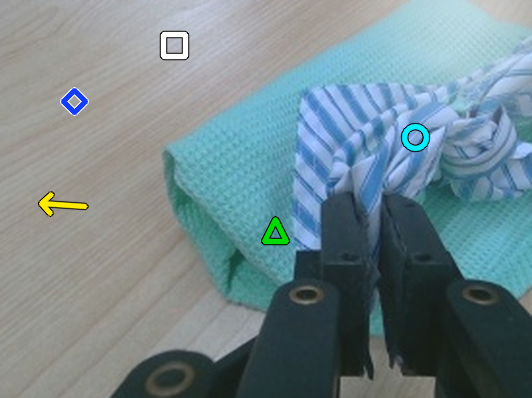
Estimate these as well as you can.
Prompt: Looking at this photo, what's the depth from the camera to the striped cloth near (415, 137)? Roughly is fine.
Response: From the viewpoint of this photo, the striped cloth near (415, 137) is 10 centimeters away.

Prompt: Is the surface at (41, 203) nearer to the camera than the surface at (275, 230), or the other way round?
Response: Of the surface at (275, 230) and the surface at (41, 203), the camera is closer to the surface at (275, 230).

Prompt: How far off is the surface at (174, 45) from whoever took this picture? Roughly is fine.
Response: The range from the camera to the surface at (174, 45) is 22 centimeters.

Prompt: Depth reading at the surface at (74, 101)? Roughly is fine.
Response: The camera's distance to the surface at (74, 101) comes out to 20 centimeters.

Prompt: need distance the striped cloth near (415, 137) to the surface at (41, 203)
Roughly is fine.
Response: The surface at (41, 203) lies at a distance from the striped cloth near (415, 137) of about 15 centimeters.

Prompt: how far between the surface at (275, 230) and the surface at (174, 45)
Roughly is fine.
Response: A straight line from the surface at (275, 230) to the surface at (174, 45) would be 13 centimeters long.

